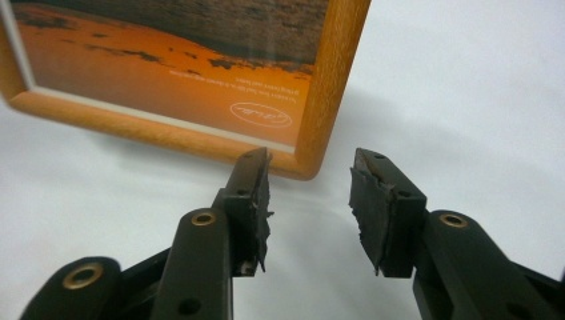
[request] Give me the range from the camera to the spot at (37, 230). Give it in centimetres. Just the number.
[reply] 17.3
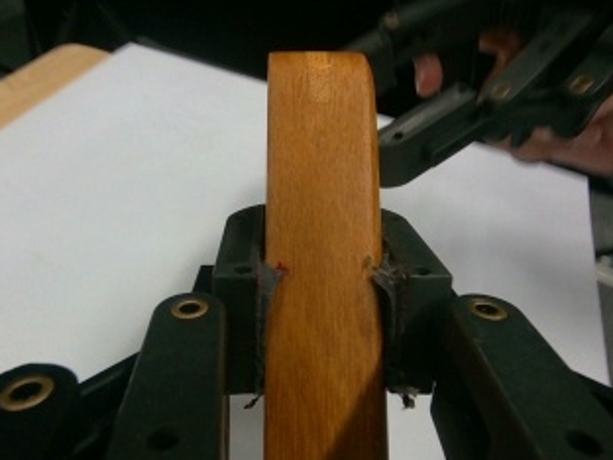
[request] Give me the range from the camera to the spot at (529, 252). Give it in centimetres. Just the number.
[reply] 35.2
